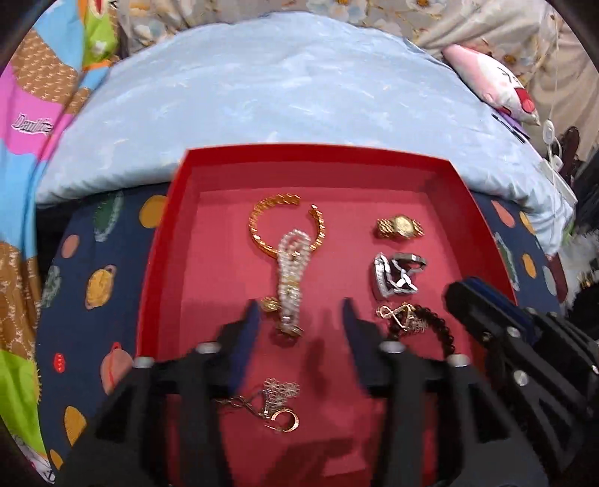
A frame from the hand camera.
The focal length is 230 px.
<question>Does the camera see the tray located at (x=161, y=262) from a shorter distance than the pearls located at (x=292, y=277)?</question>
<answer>yes</answer>
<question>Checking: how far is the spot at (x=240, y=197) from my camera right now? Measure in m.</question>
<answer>0.192</answer>
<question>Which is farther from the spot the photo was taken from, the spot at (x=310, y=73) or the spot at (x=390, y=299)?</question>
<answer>spot at (x=310, y=73)</answer>
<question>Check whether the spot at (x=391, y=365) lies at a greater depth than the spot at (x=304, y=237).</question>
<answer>no</answer>
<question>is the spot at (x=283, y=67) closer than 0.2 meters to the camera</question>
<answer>no</answer>
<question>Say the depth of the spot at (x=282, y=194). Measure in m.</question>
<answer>0.189</answer>
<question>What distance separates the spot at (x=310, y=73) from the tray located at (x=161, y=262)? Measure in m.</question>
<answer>0.333</answer>
